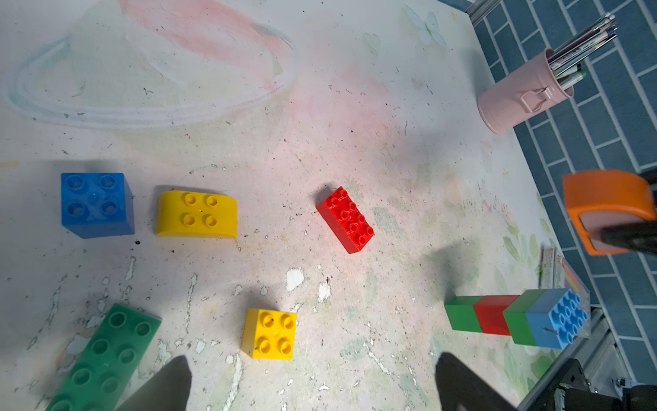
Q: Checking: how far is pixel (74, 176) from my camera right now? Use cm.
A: It's roughly 14.7 centimetres from the lens.
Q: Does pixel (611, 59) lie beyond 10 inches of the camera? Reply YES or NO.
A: YES
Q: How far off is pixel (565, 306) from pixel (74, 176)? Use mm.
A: I'd say 418 millimetres.
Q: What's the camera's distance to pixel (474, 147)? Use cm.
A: 49.9 centimetres from the camera.
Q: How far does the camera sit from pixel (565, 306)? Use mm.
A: The depth is 256 millimetres.
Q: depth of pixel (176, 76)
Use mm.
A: About 240 millimetres.
